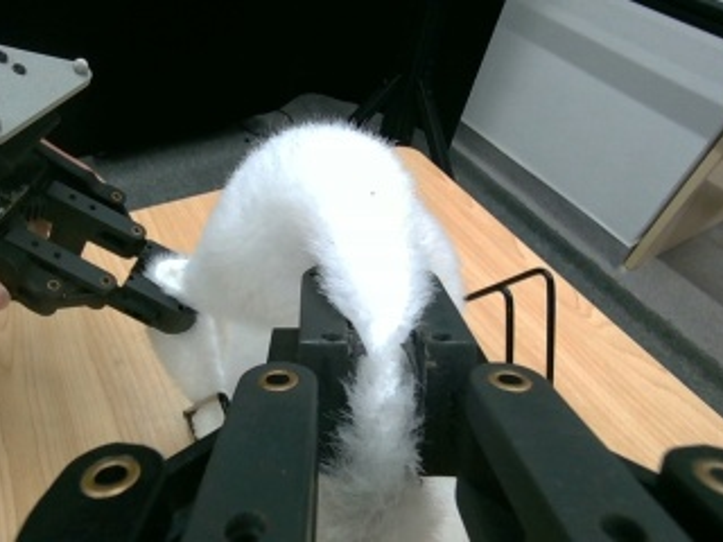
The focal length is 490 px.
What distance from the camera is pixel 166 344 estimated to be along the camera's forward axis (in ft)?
0.842

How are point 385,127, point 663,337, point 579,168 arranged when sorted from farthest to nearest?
point 385,127, point 579,168, point 663,337

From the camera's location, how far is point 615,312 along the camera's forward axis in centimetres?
132.8

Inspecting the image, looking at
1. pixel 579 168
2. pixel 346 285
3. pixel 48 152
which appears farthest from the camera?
pixel 579 168

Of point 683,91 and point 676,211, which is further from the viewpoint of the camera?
point 676,211

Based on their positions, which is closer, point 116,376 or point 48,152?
point 48,152

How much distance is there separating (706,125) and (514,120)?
53.4 cm

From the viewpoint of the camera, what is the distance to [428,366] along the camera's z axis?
0.082 meters

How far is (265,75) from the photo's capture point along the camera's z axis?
1561mm

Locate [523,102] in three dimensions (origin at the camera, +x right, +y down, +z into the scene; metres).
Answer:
(0.490, -0.515, 1.536)

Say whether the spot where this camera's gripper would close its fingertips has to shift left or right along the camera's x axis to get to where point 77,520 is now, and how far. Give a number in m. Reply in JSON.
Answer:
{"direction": "left", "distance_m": 0.028}

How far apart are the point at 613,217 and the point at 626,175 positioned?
0.427 feet

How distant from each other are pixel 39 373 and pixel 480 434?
370 mm

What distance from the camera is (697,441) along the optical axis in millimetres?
404

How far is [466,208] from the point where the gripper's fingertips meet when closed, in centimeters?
45.6

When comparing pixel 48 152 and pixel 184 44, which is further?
pixel 184 44

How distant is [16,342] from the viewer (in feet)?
1.152

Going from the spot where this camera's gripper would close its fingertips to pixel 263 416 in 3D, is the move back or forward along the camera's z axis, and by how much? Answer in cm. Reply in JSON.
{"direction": "back", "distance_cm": 5.1}

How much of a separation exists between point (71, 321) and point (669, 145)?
135.7 centimetres

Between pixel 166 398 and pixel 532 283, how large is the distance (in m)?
0.344

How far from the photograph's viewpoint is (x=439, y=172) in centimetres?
58.9

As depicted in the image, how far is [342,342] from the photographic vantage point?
8.4 cm

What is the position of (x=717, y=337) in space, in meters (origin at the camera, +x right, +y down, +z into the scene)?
(0.905, 0.170, 1.317)

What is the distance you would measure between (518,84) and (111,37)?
45.99 inches

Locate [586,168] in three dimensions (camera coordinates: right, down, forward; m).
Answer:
(0.636, -0.293, 1.444)

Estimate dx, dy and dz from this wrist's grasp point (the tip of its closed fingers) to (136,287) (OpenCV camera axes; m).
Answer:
(-0.105, 0.001, 0.108)

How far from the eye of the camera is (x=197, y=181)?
59.99 inches
